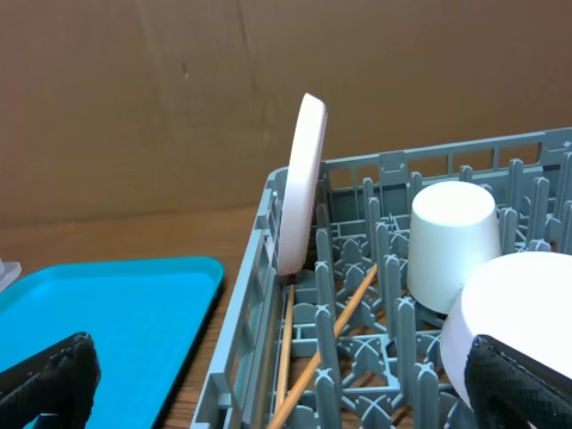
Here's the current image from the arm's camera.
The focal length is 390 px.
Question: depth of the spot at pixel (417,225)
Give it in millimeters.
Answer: about 291 millimeters

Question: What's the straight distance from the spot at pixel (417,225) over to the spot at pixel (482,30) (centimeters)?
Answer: about 34.5 centimeters

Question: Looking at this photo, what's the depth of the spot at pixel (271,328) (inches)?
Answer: about 12.4 inches

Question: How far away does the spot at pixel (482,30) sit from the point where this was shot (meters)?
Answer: about 0.487 meters

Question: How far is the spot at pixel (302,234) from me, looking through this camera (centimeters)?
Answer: about 33.0 centimeters

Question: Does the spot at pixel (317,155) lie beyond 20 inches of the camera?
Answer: nope

